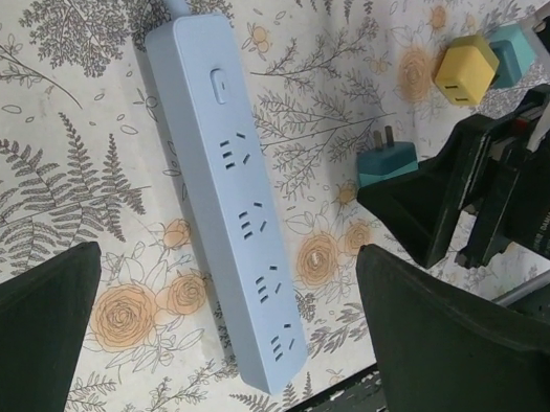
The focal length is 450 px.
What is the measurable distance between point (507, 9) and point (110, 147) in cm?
40.1

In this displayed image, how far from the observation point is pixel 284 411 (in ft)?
1.124

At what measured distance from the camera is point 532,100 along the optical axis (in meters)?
0.278

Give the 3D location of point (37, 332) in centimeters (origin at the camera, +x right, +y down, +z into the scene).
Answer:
(-5.5, 2.9, 9.9)

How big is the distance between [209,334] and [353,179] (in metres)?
0.157

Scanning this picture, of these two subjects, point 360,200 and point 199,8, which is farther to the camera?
point 360,200

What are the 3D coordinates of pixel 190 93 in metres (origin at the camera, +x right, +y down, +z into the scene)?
(-0.043, -0.057, 0.224)

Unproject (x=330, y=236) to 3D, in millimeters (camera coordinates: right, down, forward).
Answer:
(41, 23, 344)

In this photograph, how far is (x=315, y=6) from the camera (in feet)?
1.012

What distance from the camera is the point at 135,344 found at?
10.38 inches

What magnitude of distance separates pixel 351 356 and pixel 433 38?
0.272 metres

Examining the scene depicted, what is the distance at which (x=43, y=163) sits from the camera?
0.725ft

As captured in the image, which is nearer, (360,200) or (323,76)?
(323,76)

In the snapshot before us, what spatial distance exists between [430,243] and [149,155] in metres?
0.182

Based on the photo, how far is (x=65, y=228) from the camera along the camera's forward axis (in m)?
0.231

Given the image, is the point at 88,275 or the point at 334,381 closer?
the point at 88,275

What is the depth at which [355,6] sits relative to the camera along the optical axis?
1.081ft

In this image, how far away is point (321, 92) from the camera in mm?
321

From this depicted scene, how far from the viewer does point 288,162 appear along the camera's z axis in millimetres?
312

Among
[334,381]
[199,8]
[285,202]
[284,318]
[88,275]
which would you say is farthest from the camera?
[334,381]

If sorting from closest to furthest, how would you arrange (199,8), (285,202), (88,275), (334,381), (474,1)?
(88,275), (199,8), (285,202), (334,381), (474,1)

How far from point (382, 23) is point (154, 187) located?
21.9 centimetres
